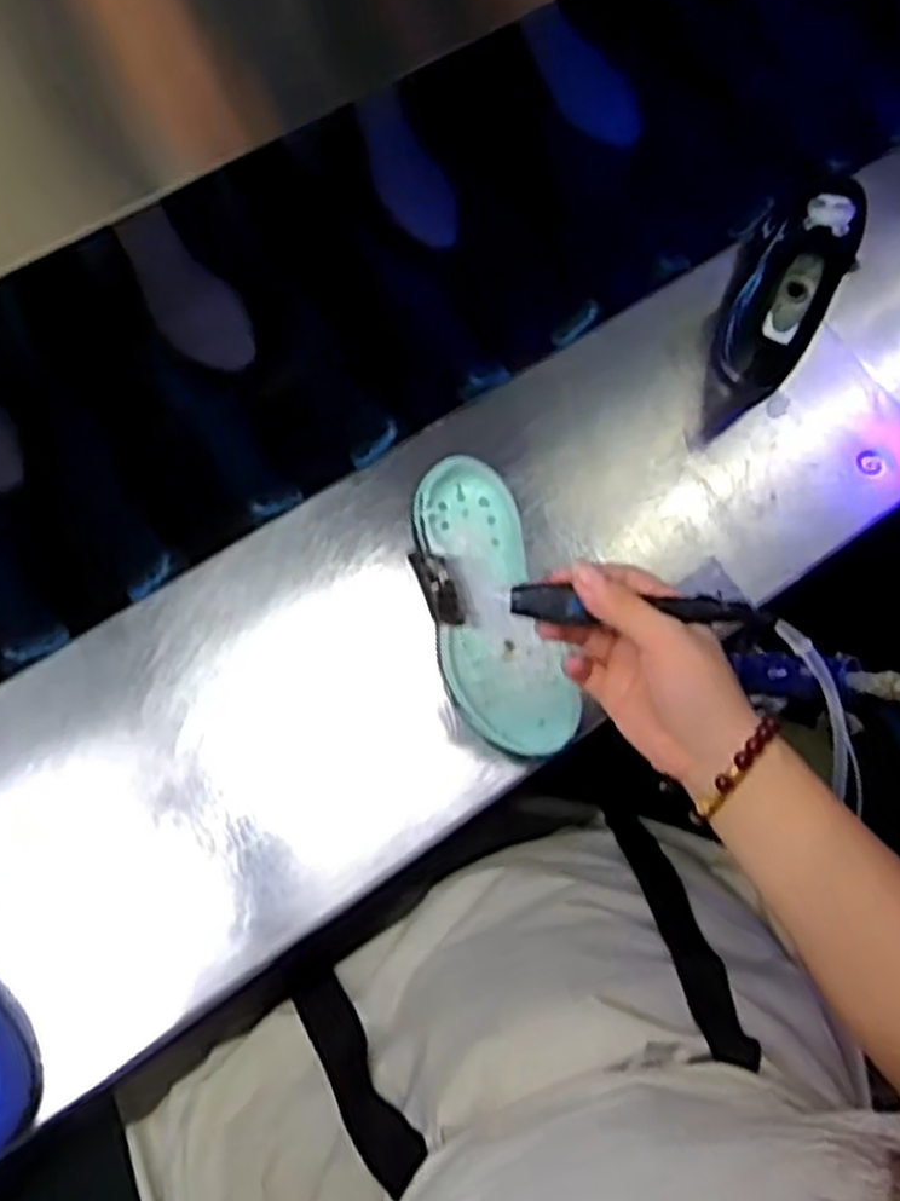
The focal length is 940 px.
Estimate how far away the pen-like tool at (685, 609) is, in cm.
45.8
